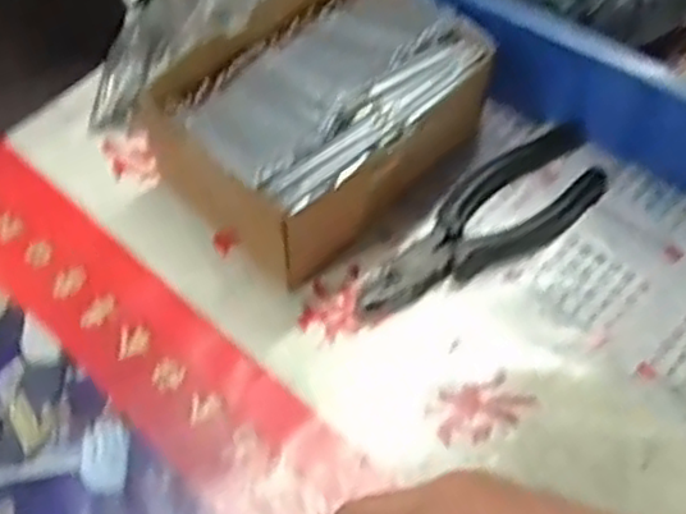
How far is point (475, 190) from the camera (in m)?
0.473
